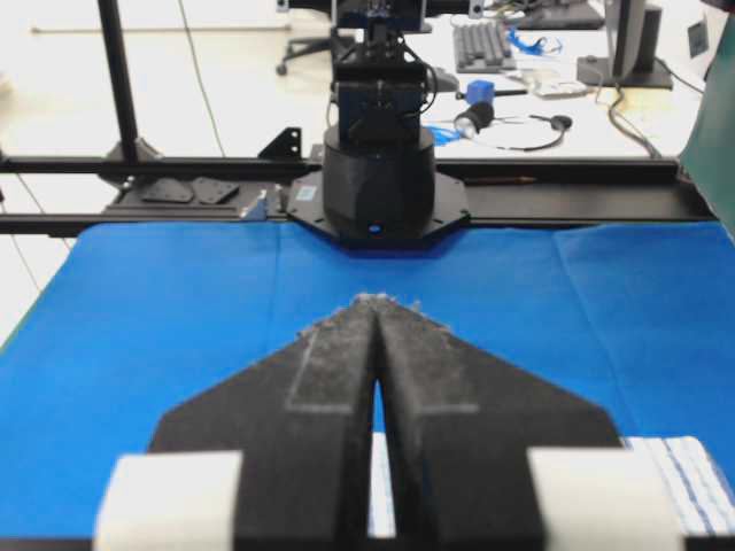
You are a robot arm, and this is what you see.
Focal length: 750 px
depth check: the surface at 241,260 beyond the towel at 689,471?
yes

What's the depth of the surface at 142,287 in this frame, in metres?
0.715 metres

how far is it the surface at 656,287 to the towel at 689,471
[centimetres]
25.0 centimetres

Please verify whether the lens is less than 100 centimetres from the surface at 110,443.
yes

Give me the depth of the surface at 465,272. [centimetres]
73.8 centimetres

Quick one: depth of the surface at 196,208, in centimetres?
86.6 centimetres

